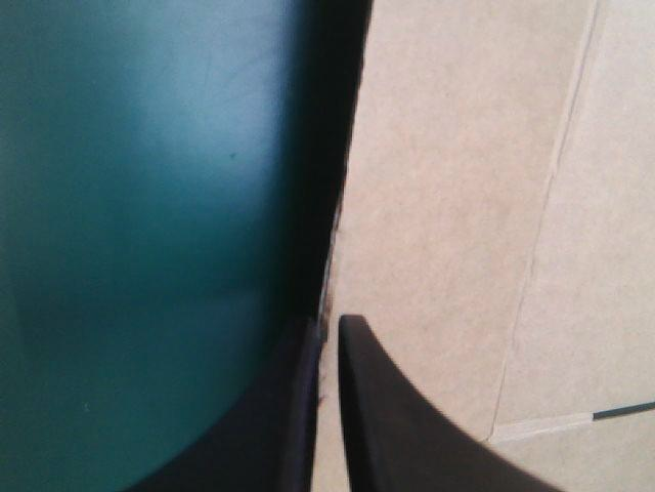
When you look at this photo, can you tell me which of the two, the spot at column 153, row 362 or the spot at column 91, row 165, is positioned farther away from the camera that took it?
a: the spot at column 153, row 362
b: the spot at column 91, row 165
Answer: a: the spot at column 153, row 362
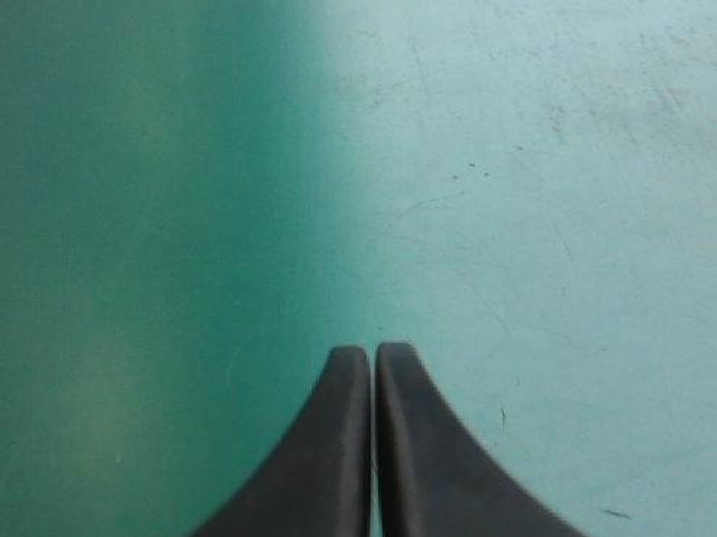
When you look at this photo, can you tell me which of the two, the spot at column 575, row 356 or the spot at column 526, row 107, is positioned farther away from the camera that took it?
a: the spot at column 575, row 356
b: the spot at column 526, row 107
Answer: b: the spot at column 526, row 107
